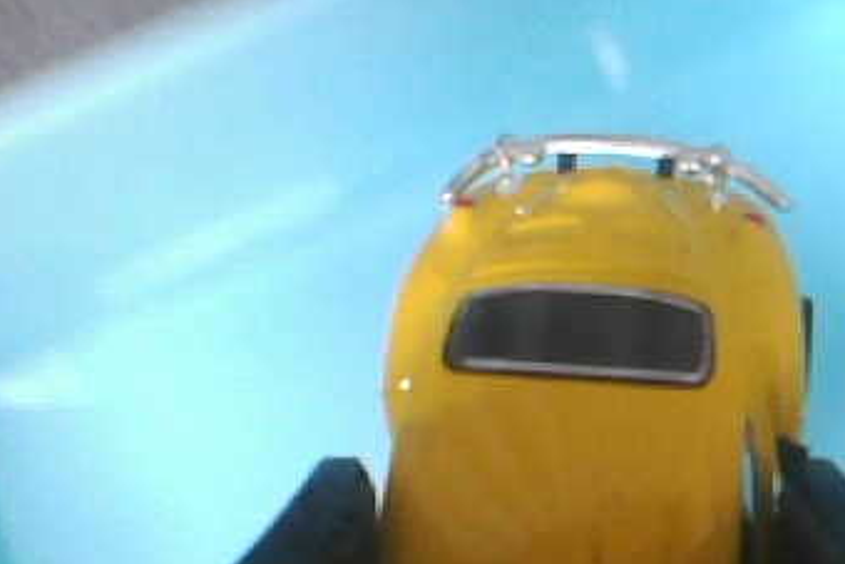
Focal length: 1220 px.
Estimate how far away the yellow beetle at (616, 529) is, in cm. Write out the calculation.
Real size: about 3.3 cm
Edge pixels: (385, 517), (764, 538)
Apparent size = sqrt((764 - 385)^2 + (538 - 517)^2) = 380 px
Distance = focal length * real size / apparent size = 1220 * 3.3 / 380 = 10.6 cm
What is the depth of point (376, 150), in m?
0.236
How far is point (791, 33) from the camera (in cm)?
24.8
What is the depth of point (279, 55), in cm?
18.7
